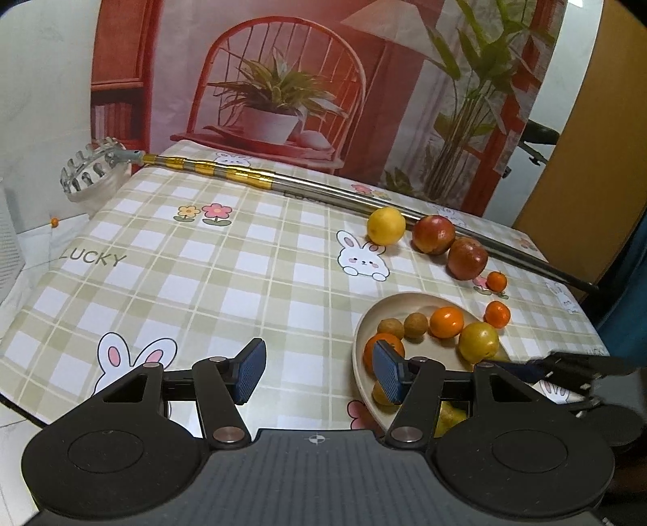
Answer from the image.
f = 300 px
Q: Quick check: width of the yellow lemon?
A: 2.2 inches
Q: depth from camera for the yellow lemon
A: 15.9 inches
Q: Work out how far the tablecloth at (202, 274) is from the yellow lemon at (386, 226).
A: 9.7 inches
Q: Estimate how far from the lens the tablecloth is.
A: 12.0 inches
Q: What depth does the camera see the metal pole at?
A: 18.7 inches
